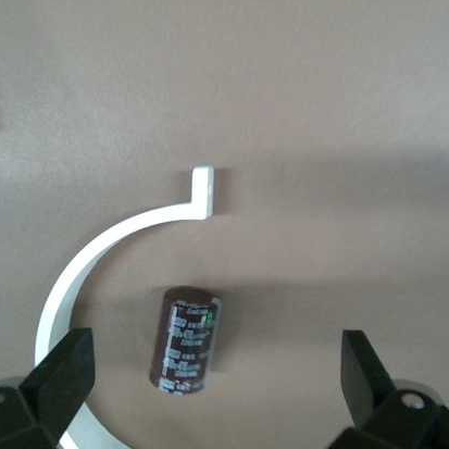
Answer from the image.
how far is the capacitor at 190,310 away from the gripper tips 46 mm
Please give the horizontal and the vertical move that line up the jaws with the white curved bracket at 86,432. left by 75 mm, down by 73 mm
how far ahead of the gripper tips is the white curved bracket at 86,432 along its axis 56 mm
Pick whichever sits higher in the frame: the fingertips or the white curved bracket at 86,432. the fingertips
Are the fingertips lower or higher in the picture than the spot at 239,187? lower
